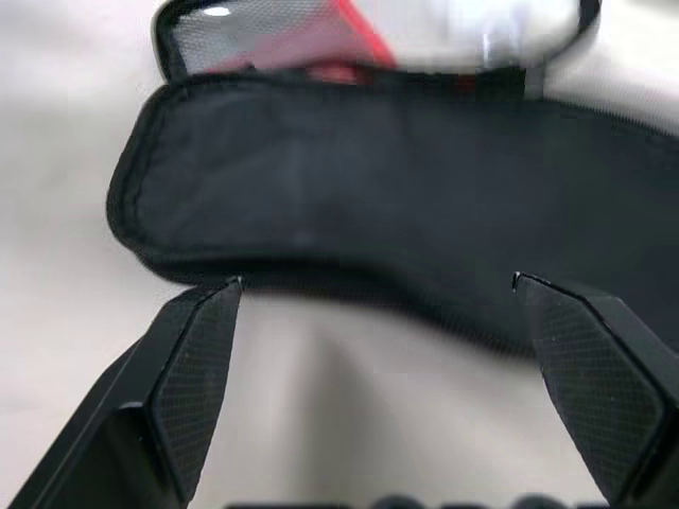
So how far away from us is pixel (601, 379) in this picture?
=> 0.071 meters, roughly.
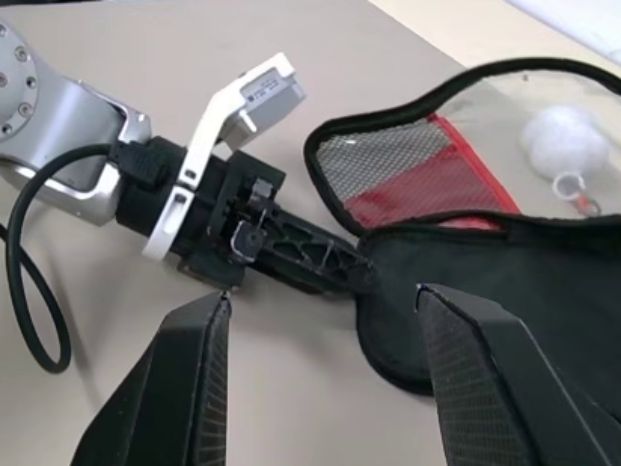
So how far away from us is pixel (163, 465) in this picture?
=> 0.059 meters, roughly.
